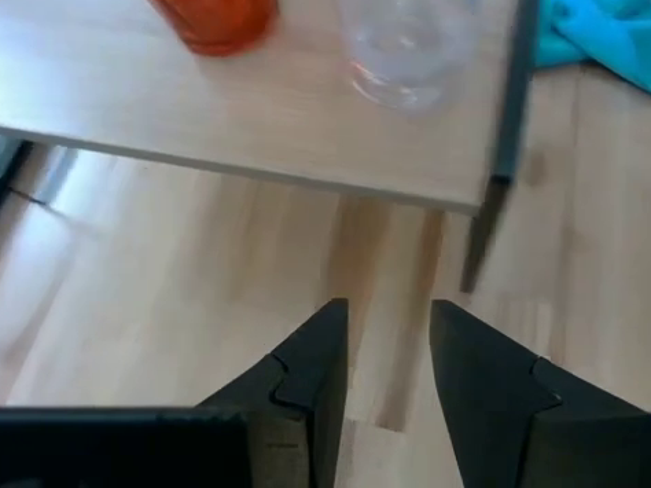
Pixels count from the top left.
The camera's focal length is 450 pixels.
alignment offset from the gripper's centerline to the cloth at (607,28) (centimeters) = right: 21.0, up: 10.2
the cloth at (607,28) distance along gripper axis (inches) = 13.1
